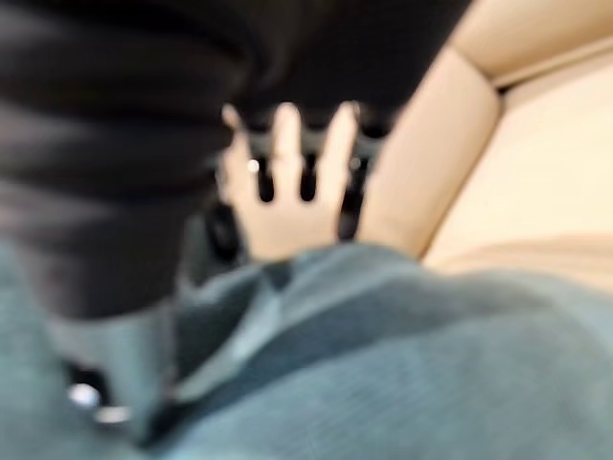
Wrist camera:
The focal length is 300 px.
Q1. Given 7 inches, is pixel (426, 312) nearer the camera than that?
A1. Yes.

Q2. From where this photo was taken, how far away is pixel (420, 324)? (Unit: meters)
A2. 0.085 meters.

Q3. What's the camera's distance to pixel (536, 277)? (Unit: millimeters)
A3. 114 millimeters.

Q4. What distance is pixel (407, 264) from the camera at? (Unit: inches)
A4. 4.4 inches.

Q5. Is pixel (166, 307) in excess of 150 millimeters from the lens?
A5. No.

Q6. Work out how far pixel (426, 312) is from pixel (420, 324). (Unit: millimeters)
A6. 6 millimeters.

